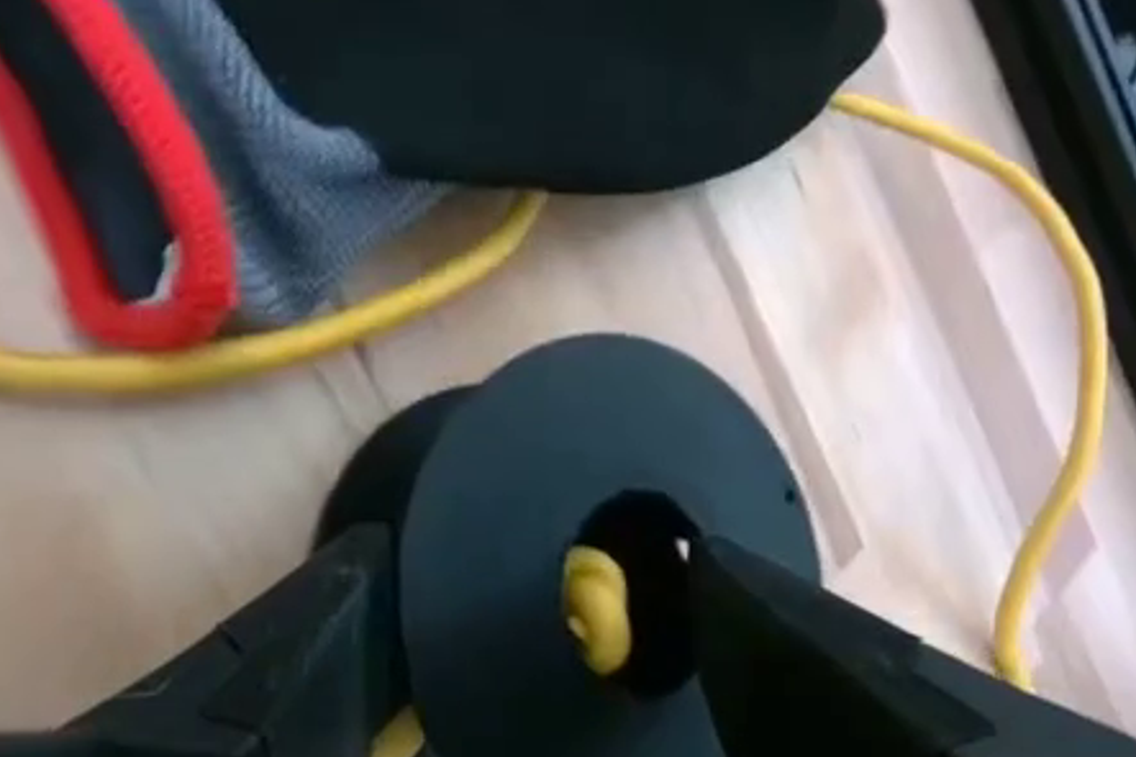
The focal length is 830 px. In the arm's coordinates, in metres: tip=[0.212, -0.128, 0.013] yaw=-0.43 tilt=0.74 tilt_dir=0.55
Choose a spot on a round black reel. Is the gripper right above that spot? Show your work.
Round black reel: at (524, 511)
Spot straight below the gripper: (546, 564)
Gap right in the image ~ -0.008 m
Gap up in the image ~ 0.005 m
Image right, in the arm's axes = (cos(yaw), sin(yaw)) = (cos(-0.43), sin(-0.43)) = (0.909, -0.417)
Image up, in the arm's axes = (-sin(yaw), cos(yaw)) = (0.417, 0.909)
Move = gap right * image right + gap up * image up = -0.008 * (0.909, -0.417) + 0.005 * (0.417, 0.909) = (-0.005, 0.008) m
Target = tip + move = (0.212, -0.128) + (-0.005, 0.008) = (0.207, -0.120) m
Distance to move = sqrt((-0.005)**2 + 0.008**2) = 0.009 m
Lined up (within 0.02 m)? 0.009 < 0.02, so yes
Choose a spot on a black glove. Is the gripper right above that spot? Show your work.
Black glove: at (537, 60)
Spot straight below the gripper: (546, 564)
Gap right in the image ~ 0.004 m
Gap up in the image ~ 0.081 m
Image right, in the arm's axes = (cos(yaw), sin(yaw)) = (cos(-0.43), sin(-0.43)) = (0.909, -0.417)
Image up, in the arm's axes = (-sin(yaw), cos(yaw)) = (0.417, 0.909)
Move = gap right * image right + gap up * image up = 0.004 * (0.909, -0.417) + 0.081 * (0.417, 0.909) = (0.037, 0.072) m
Target = tip + move = (0.212, -0.128) + (0.037, 0.072) = (0.249, -0.056) m
Distance to move = sqrt(0.037**2 + 0.072**2) = 0.081 m
Lined up (within 0.02 m)? 0.081 >= 0.02, so no
